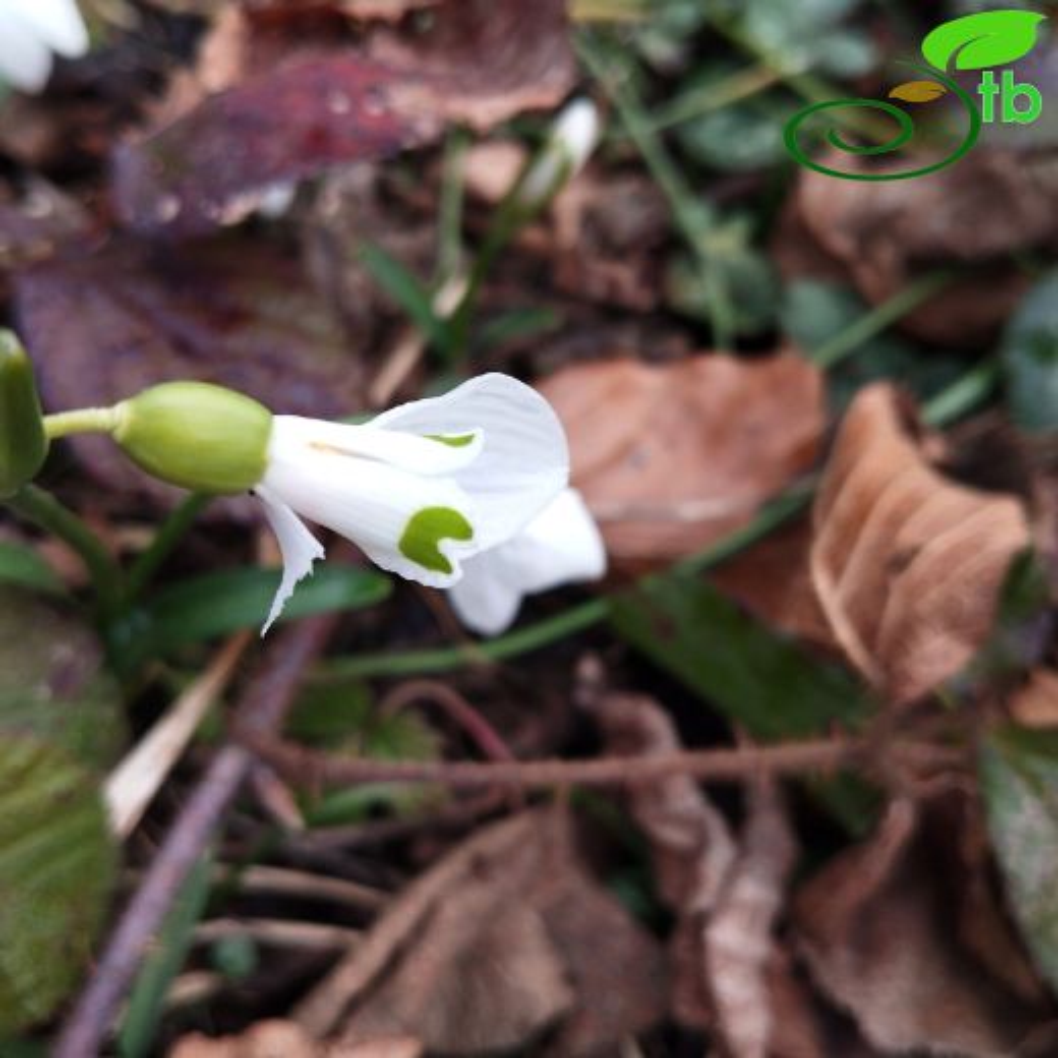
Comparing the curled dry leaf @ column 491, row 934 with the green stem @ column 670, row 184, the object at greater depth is the green stem.
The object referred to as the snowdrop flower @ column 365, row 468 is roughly 3.0 cm long.
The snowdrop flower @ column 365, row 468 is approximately 1.6 cm in width.
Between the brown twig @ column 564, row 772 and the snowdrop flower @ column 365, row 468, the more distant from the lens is the brown twig.
